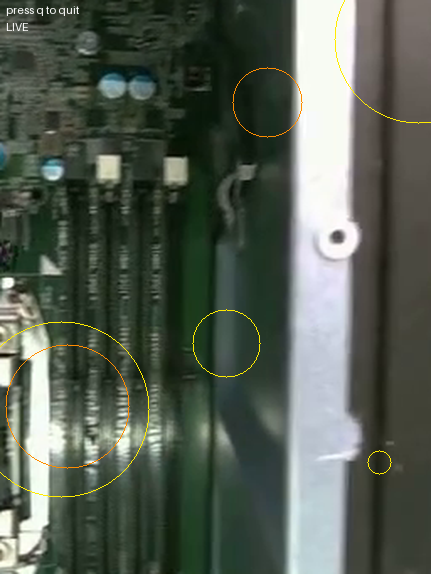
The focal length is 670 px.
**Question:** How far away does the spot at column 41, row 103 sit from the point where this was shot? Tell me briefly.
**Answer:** I'd say 210 millimetres.

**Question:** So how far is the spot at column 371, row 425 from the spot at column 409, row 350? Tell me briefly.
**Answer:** 10 millimetres or so.

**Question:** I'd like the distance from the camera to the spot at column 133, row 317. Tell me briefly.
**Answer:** Looks like 224 millimetres.

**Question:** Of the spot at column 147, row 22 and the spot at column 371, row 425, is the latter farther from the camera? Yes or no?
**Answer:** no

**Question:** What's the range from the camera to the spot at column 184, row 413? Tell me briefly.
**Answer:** Somewhere near 232 millimetres.

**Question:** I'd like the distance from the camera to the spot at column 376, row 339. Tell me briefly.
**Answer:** It's 77 millimetres away.

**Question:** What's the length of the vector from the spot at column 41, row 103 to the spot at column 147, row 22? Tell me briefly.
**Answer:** They're about 43 millimetres apart.

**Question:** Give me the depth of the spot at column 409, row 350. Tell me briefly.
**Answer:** It's roughly 77 millimetres from the lens.

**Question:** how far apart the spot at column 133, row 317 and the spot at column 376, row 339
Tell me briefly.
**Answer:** Approximately 154 millimetres.

